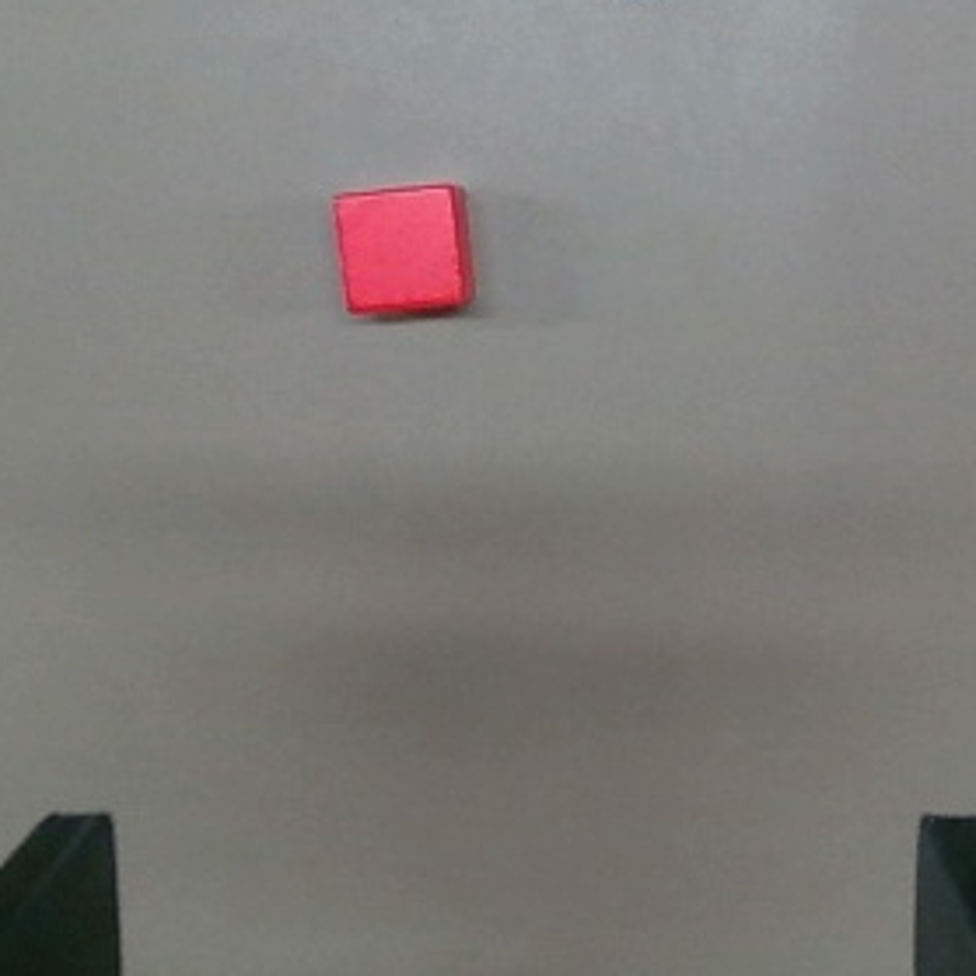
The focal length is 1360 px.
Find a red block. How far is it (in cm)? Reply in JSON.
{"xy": [404, 239], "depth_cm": 54.4}
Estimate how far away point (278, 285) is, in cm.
59.3
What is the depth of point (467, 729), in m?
0.617
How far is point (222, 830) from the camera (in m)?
0.620
